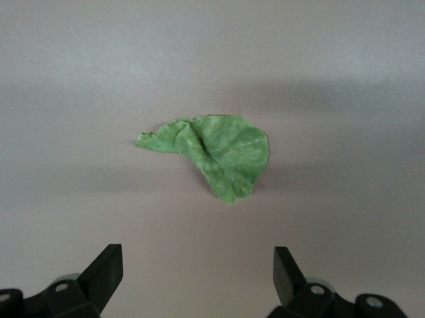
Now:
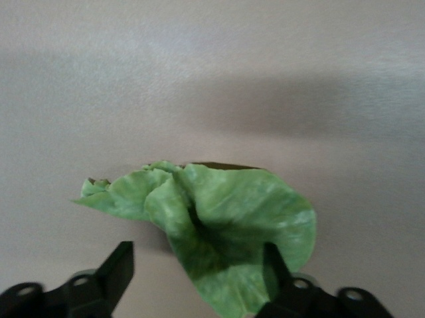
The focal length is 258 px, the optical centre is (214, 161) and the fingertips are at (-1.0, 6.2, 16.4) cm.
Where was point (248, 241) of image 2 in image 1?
[233, 155]
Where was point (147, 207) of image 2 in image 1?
[176, 143]
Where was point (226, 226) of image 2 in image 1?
[220, 147]
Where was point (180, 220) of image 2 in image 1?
[196, 146]
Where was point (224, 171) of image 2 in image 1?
[216, 116]
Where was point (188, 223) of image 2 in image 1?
[200, 147]
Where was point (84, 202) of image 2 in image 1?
[140, 145]
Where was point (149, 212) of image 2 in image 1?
[177, 146]
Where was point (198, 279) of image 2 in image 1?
[208, 176]
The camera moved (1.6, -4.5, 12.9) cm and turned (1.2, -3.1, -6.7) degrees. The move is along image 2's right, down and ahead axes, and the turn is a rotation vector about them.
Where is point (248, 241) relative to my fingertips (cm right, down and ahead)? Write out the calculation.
Match in image 1: (233, 155)
Lens distortion: small
Corrected for the turn = (233, 155) rotated by (-1.2, 3.1, 6.7) degrees = (247, 163)
Parallax in y = 163 - 241 = -78 px
Pixels from centre = 163 - 161 = 2 px
Depth = (focal length × move down - pixels from centre × move ahead) / parallax = (258 × (-4.5) - 2 × 12.9) / (-78) = (-1161 - 25.8) / (-78) = -1186.8 / (-78) = 15.2 cm
Right of the camera = (x - centre x) × depth / focal length = (248 - 214) × 15.2 / 258 = 2.0 cm
Down from the camera = (y - centre y) × depth / focal length = (241 - 161) × 15.2 / 258 = 4.7 cm
From the fingertips = (right, down, depth) - fingertips = (2.0, 4.7, 15.2) - (-1.0, 6.2, 16.4) = (3.0, -1.5, -1.2) cm
Would closing now pinch that exact spot? maybe
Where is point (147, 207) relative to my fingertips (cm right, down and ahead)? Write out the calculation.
Match in image 1: (176, 143)
Lens distortion: small
Corrected for the turn = (176, 143) rotated by (-1.2, 3.1, 6.7) degrees = (192, 145)
Parallax in y = 145 - 207 = -62 px
Pixels from centre = 145 - 161 = -16 px
Depth = (focal length × move down - pixels from centre × move ahead) / parallax = (258 × (-4.5) - (-16) × 12.9) / (-62) = (-1161 - (-206.4)) / (-62) = -954.6 / (-62) = 15.4 cm
Right of the camera = (x - centre x) × depth / focal length = (147 - 214) × 15.4 / 258 = -4.0 cm
Down from the camera = (y - centre y) × depth / focal length = (207 - 161) × 15.4 / 258 = 2.7 cm
From the fingertips = (right, down, depth) - fingertips = (-4.0, 2.7, 15.4) - (-1.0, 6.2, 16.4) = (-3.0, -3.5, -1.0) cm
Would closing now pinch that exact spot? no
